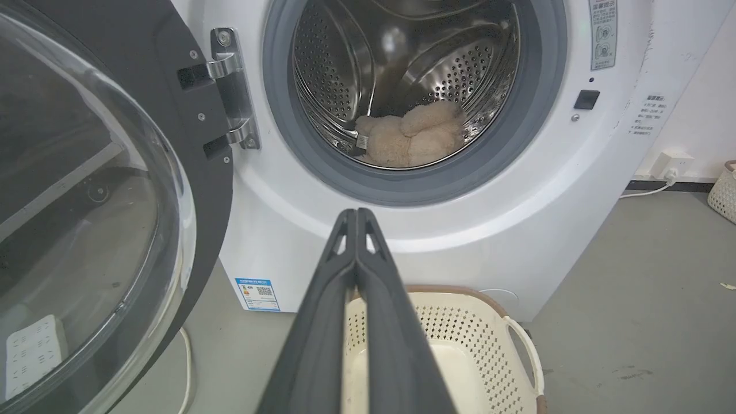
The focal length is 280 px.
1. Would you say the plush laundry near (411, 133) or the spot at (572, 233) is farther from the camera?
The plush laundry near (411, 133) is more distant.
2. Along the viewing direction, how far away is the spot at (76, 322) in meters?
The spot at (76, 322) sits about 0.242 meters away.
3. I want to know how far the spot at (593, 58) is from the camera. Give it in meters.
I'd estimate 0.289 meters.
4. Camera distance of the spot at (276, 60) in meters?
Its depth is about 0.309 meters.
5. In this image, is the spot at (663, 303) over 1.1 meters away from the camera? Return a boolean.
false
